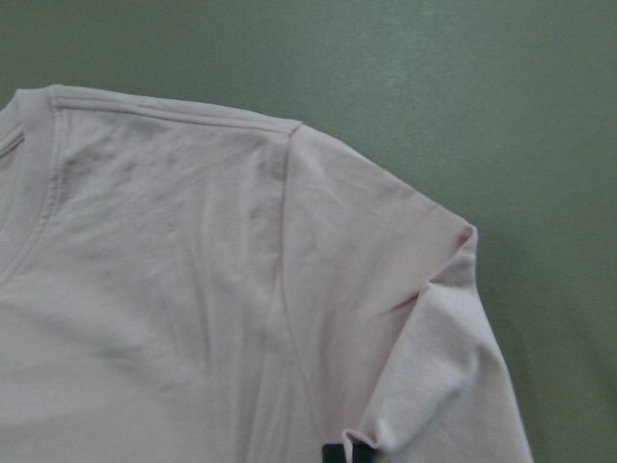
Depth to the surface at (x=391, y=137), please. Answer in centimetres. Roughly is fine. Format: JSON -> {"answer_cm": 21}
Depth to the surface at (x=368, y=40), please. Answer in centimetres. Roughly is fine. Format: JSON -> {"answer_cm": 22}
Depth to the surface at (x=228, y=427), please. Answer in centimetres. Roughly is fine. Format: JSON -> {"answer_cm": 19}
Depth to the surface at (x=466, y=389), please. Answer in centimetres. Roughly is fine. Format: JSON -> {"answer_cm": 17}
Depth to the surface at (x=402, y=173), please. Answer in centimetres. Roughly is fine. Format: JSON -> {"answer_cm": 20}
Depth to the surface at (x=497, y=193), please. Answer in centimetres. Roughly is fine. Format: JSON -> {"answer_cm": 20}
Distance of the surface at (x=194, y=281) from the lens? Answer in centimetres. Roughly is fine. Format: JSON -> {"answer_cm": 21}
